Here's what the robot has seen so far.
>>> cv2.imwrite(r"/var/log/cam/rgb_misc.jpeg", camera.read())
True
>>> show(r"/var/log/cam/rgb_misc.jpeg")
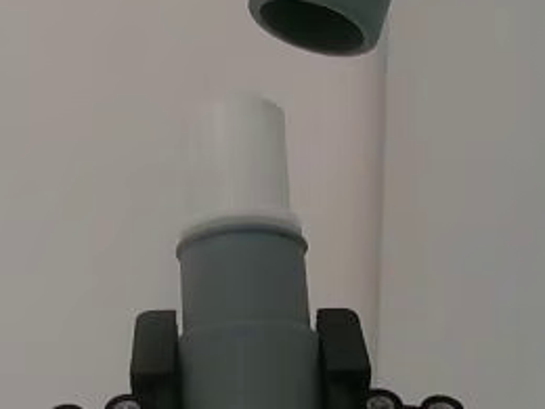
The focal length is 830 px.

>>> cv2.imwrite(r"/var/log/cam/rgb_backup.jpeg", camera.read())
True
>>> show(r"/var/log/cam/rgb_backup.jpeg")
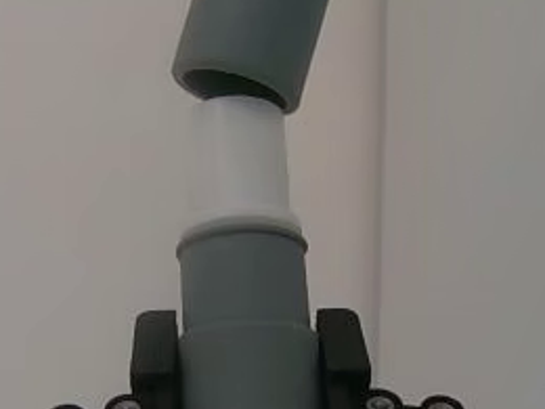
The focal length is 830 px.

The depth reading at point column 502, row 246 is 39.7 centimeters.
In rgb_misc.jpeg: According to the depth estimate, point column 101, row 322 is 44.6 centimeters from the camera.
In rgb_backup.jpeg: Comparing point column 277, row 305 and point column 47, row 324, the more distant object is point column 47, row 324.
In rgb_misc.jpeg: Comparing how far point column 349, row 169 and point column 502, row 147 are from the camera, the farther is point column 349, row 169.
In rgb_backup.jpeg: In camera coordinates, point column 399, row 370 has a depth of 42.2 centimeters.
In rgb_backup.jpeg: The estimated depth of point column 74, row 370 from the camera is 45.0 centimeters.
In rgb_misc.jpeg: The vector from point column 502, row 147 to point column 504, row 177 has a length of 2.0 centimeters.
